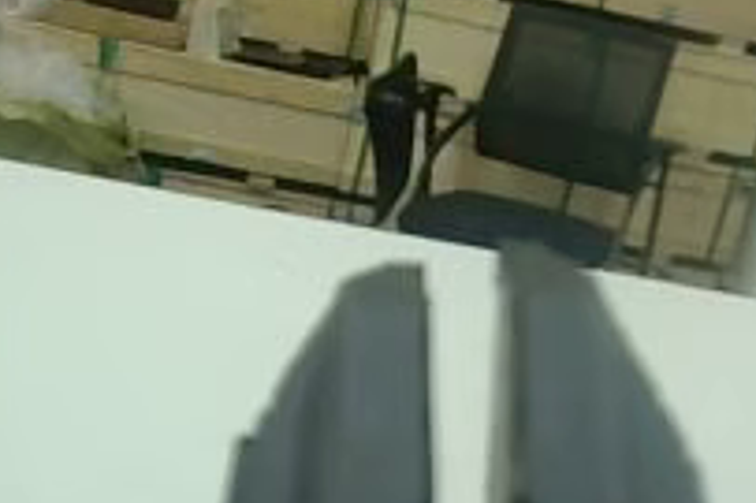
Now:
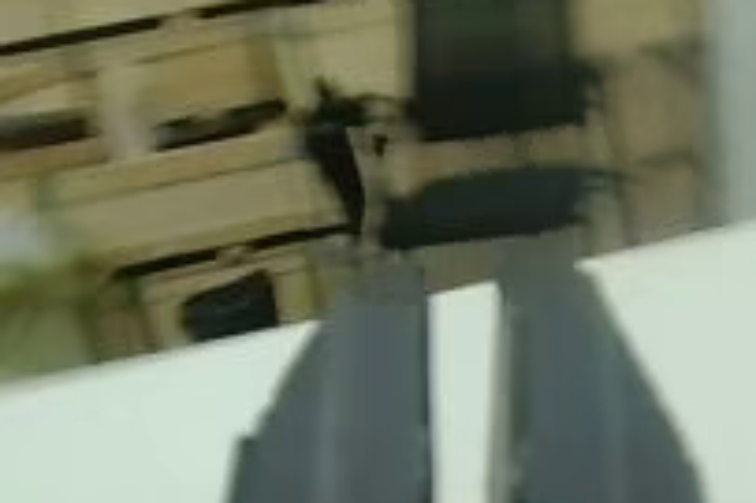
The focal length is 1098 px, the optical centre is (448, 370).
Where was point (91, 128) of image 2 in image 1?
[171, 12]
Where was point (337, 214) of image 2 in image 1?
[369, 186]
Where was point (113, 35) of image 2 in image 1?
out of view
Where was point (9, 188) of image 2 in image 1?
[73, 36]
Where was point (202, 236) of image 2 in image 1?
[237, 155]
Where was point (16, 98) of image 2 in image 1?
out of view
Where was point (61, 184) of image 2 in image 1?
[124, 52]
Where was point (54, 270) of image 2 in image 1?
[88, 125]
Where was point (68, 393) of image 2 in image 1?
[65, 195]
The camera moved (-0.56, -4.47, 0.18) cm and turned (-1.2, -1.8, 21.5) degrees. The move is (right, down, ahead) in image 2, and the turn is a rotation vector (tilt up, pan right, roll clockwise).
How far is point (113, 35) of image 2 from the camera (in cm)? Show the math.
In image 1: out of view, so can't triangulate
Estimated depth ≈ 287.9 cm
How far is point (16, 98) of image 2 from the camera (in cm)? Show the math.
In image 1: out of view, so can't triangulate
Estimated depth ≈ 290.3 cm
